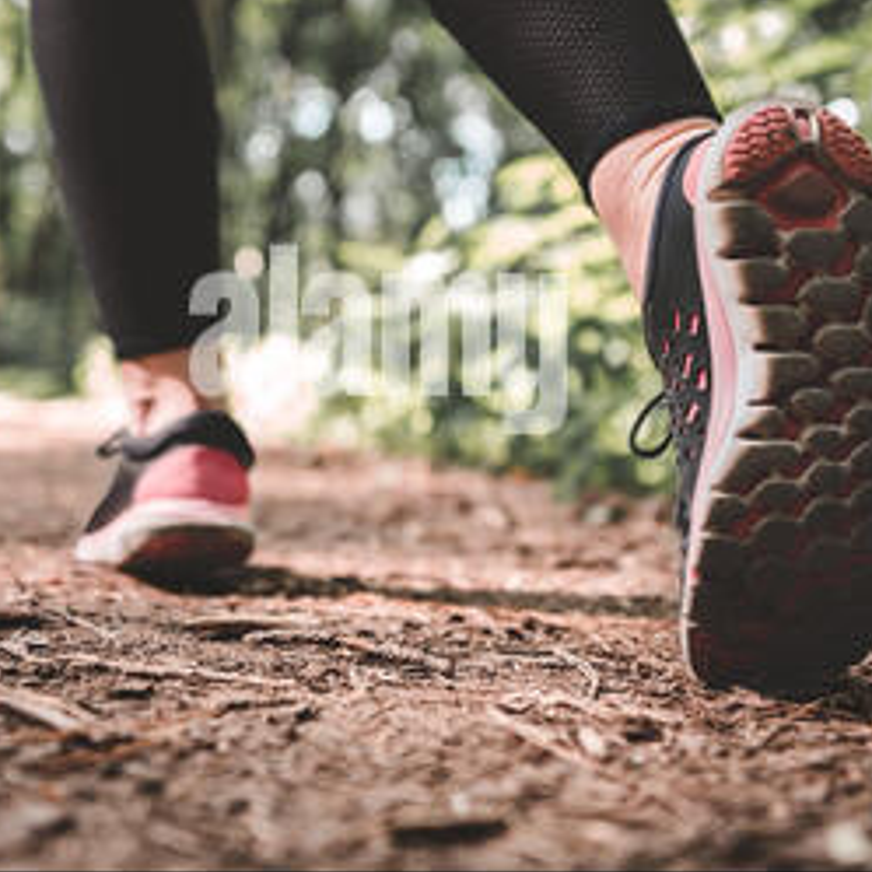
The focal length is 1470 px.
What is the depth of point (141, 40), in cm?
85.1
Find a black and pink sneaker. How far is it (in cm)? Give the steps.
Pixel: (786, 397)
Edge pixels: (765, 103), (807, 684)
Apparent size = √((807 - 765)² + (684 - 103)²) = 583 px
Physical size ≈ 25.0 cm
Depth = focal length · physical size / apparent size = 1470 · 25.0 / 583 = 63.0 cm
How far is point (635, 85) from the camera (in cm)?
68.7
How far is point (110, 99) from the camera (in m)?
0.847
